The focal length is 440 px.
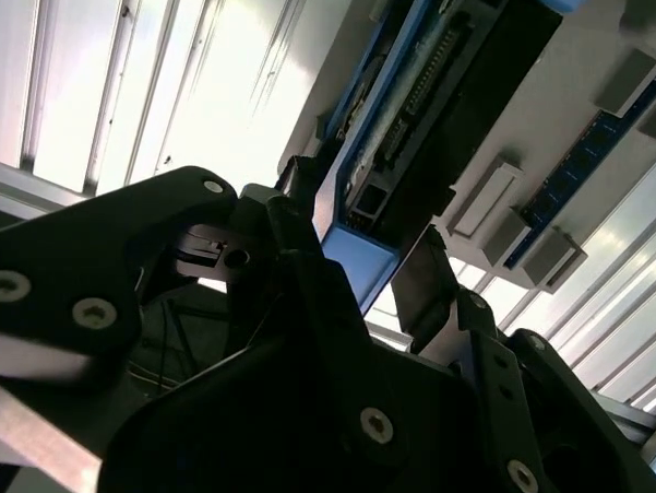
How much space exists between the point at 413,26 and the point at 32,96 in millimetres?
239

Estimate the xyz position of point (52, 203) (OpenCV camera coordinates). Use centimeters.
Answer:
(-18.4, -2.9, 28.9)

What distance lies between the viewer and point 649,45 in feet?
0.360

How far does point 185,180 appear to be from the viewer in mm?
100

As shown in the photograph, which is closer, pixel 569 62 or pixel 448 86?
pixel 448 86

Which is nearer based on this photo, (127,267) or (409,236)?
(127,267)

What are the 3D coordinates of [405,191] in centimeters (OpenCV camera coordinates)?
(2.1, -1.5, 11.5)

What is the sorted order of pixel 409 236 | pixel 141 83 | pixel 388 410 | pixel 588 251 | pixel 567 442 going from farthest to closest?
pixel 588 251 > pixel 141 83 > pixel 409 236 > pixel 567 442 > pixel 388 410

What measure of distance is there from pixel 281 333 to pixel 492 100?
73mm

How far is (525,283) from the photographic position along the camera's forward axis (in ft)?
1.030

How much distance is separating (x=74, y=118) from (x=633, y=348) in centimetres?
44.8

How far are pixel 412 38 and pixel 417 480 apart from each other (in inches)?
4.48

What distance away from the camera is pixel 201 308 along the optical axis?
52.34 inches

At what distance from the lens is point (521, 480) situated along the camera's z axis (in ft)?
0.218

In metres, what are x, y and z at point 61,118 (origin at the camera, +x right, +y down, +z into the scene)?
(-0.162, -0.078, 0.260)

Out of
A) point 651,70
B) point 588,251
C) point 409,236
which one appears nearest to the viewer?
point 409,236

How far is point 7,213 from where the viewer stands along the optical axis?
11.58 inches

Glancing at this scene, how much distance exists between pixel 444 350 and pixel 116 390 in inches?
2.90

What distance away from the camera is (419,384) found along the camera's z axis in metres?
0.085

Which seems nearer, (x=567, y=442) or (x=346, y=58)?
(x=567, y=442)

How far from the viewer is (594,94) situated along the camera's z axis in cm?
24.3

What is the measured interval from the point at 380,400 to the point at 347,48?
0.215 meters

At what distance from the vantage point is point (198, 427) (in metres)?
0.062
